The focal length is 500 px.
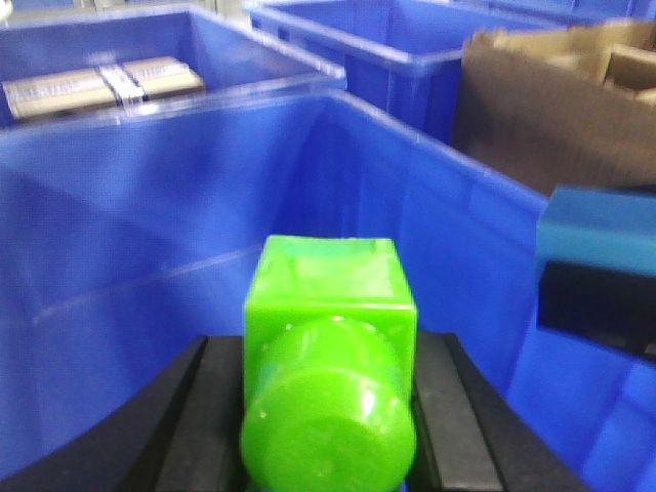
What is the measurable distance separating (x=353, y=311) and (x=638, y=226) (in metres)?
0.122

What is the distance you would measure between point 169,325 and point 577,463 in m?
0.323

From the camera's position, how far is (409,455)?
7.9 cm

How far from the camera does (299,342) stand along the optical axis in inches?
3.36

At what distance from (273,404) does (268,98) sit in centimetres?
40.6

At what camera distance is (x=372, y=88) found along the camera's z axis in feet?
2.063

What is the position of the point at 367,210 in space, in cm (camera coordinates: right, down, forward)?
(4.6, -1.2, 46.4)

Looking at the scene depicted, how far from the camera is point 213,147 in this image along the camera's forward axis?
440 millimetres

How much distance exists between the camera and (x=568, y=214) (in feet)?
0.615

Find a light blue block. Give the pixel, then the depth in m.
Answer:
[600,241], 0.176 m

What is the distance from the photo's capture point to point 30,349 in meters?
0.411

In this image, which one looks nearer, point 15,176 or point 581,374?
point 581,374

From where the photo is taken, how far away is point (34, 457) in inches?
13.84

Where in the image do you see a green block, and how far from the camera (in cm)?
[330, 309], 8.9 cm

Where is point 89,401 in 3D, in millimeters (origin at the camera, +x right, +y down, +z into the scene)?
(-168, 131, 373)

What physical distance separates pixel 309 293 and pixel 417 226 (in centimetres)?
32.1

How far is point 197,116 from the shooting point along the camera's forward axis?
42.0 cm

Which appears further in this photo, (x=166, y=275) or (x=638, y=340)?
(x=166, y=275)

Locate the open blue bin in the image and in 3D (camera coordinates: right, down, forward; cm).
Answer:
(155, 205), at (-14.0, -1.6, 43.7)
